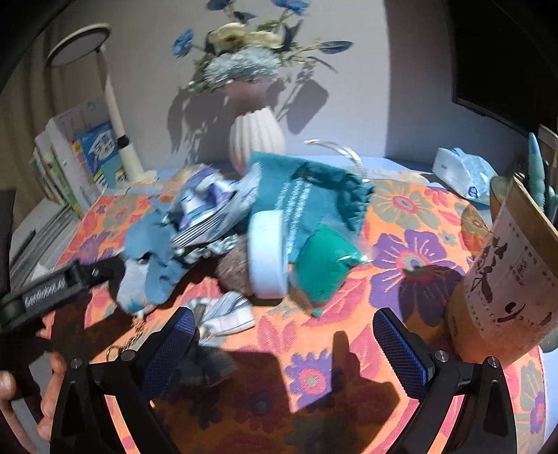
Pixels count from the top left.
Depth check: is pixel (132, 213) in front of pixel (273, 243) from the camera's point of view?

Nope

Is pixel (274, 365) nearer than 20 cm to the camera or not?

Yep

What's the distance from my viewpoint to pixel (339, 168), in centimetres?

17.2 cm

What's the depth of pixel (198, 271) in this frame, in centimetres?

20.4 cm

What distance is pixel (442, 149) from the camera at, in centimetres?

26.8 cm

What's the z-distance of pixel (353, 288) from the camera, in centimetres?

16.8 cm

